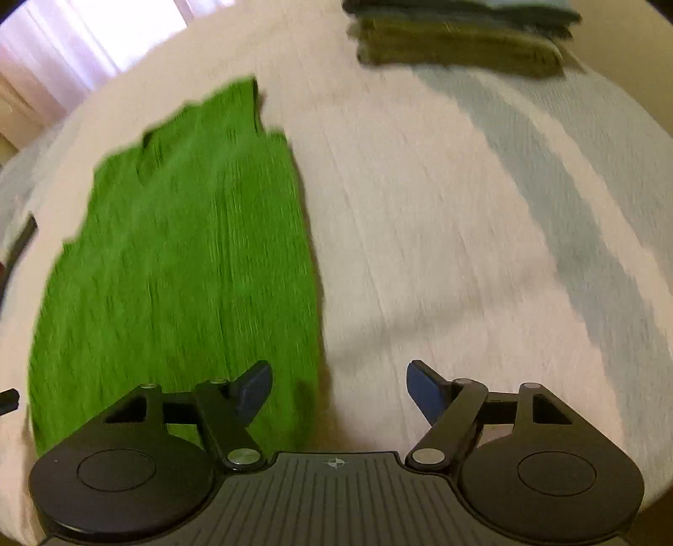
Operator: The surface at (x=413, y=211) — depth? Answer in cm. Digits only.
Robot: 21.3
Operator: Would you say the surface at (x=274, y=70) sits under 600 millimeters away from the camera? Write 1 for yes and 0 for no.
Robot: 1
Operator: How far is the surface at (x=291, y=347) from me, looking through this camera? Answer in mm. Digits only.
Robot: 196
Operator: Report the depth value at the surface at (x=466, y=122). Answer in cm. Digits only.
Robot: 22.8
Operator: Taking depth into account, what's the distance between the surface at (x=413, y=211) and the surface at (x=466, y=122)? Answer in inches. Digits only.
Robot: 4.4
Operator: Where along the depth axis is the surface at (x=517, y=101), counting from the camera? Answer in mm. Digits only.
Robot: 231
